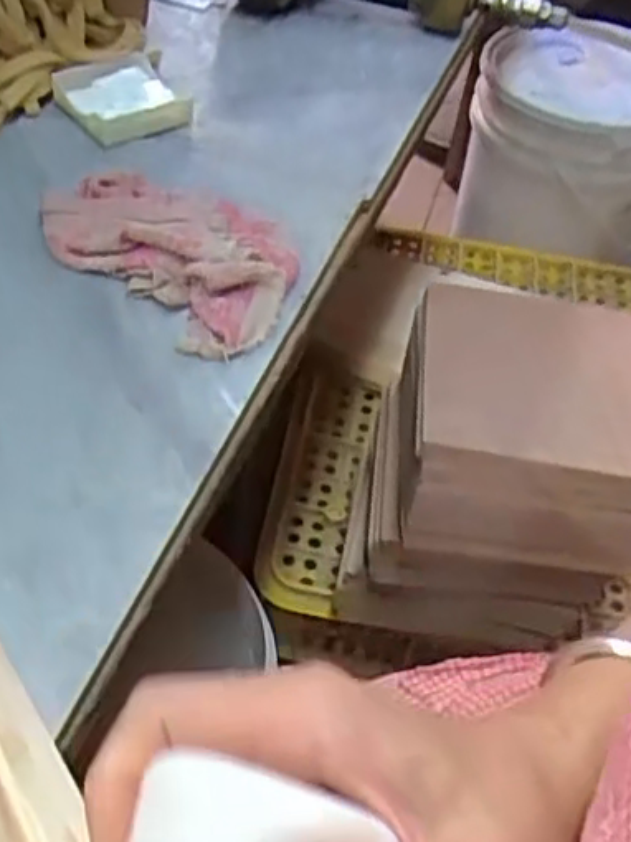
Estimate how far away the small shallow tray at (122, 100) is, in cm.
65.2
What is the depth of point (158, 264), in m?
0.533
